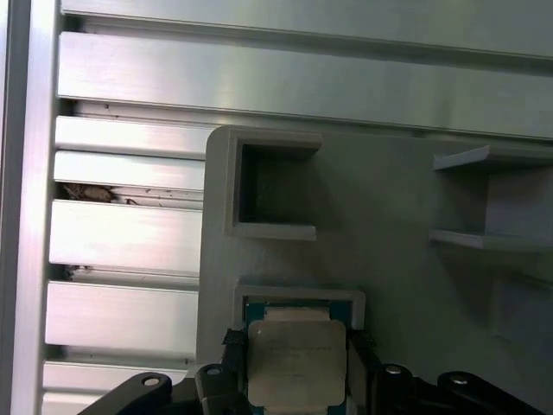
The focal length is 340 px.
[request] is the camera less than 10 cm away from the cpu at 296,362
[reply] no
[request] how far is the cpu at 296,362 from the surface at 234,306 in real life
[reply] about 3.5 cm
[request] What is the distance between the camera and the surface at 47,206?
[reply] about 16.2 cm
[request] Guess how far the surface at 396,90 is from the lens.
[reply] about 16.5 cm
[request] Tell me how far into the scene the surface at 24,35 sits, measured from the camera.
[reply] about 16.1 cm
